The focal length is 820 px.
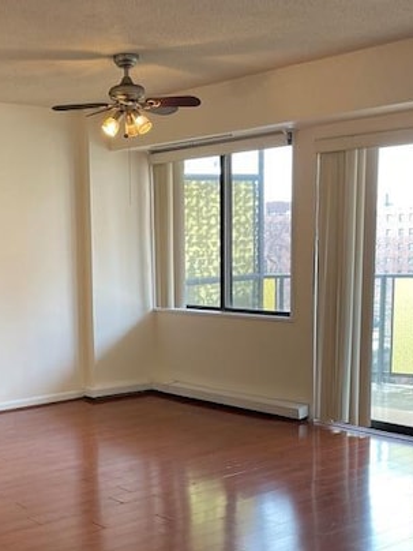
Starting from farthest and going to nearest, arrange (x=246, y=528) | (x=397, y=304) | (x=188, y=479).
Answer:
(x=397, y=304), (x=188, y=479), (x=246, y=528)

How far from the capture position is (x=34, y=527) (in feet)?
13.2

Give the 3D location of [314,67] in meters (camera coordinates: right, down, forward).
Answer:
(0.71, -1.37, 5.88)

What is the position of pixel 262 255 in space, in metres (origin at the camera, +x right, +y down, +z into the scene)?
(0.45, -0.15, 6.88)

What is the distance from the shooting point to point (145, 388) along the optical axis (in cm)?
766

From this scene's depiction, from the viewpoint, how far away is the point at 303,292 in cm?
636

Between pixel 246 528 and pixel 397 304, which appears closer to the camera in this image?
pixel 246 528

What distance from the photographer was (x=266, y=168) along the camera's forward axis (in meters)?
6.80

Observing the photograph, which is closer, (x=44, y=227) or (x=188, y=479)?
(x=188, y=479)

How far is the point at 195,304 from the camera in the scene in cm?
754

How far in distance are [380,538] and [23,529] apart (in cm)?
177

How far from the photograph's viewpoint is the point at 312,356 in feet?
20.8

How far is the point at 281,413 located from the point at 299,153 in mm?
1965

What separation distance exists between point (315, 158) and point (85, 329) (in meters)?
2.58

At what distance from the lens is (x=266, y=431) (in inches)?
239

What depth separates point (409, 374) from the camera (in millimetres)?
5924

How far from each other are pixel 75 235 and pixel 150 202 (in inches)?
30.9

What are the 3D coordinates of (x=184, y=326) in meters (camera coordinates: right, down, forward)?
(-0.20, 0.47, 7.47)

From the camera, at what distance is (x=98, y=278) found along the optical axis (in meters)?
7.38

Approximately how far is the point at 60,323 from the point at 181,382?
1231 millimetres

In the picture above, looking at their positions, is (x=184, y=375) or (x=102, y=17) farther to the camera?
(x=184, y=375)

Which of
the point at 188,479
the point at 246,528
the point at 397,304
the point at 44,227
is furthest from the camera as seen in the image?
the point at 44,227

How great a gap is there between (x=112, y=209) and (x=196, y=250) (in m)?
0.84
